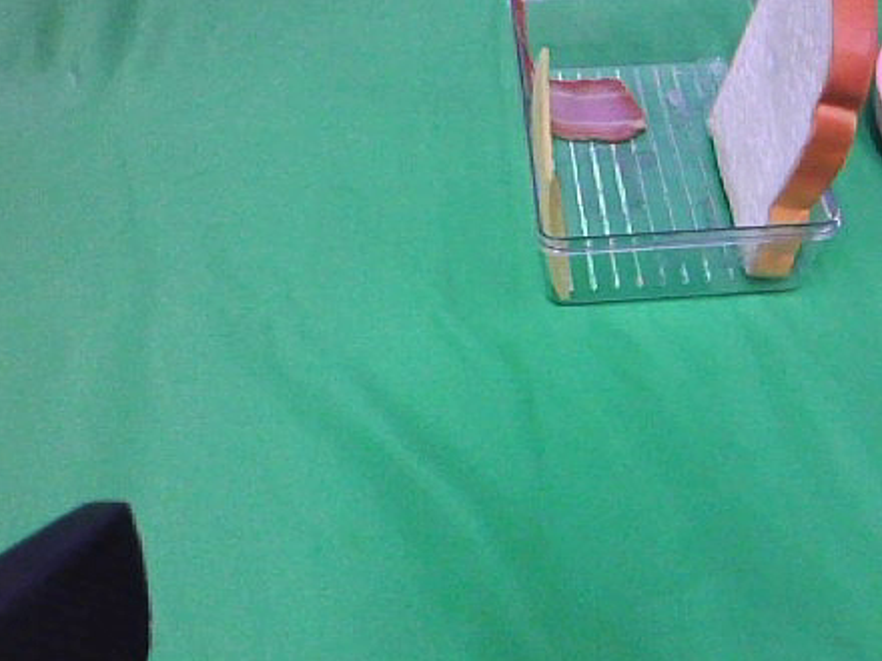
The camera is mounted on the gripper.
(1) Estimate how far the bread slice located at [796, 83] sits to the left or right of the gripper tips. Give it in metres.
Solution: 0.112 m right, roughly.
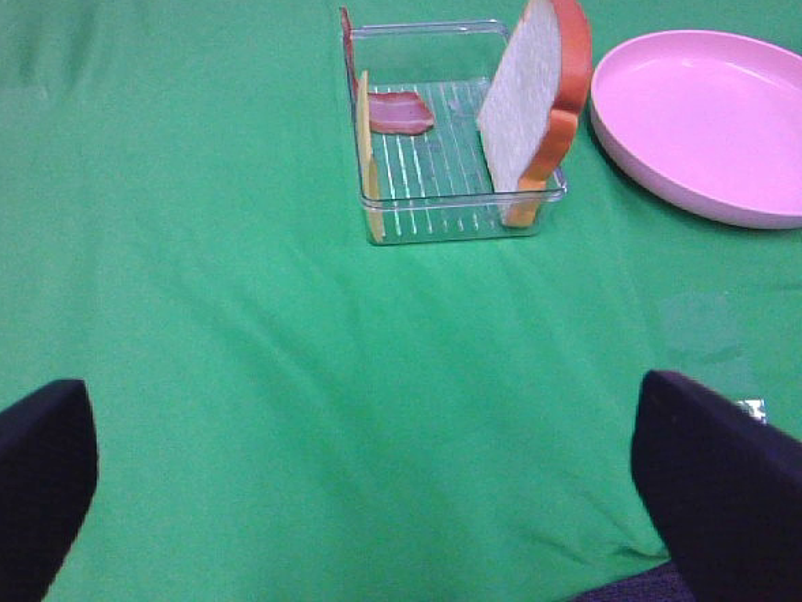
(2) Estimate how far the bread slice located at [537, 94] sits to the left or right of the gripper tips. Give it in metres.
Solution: 0.112 m right, roughly.
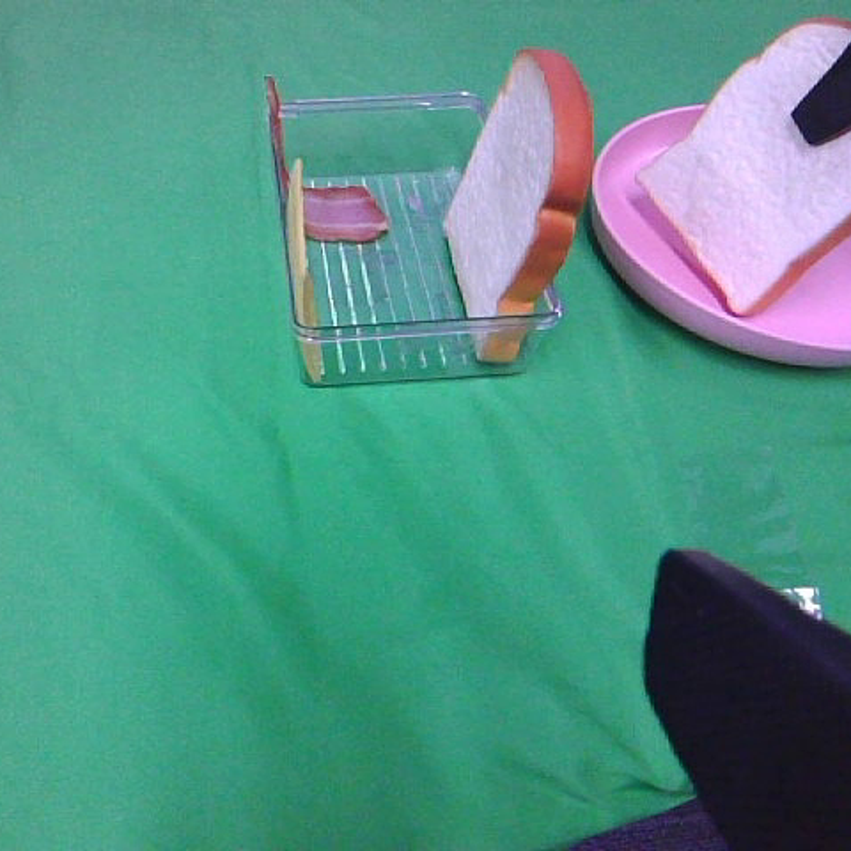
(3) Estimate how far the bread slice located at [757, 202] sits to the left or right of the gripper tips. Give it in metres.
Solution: 0.251 m right, roughly.
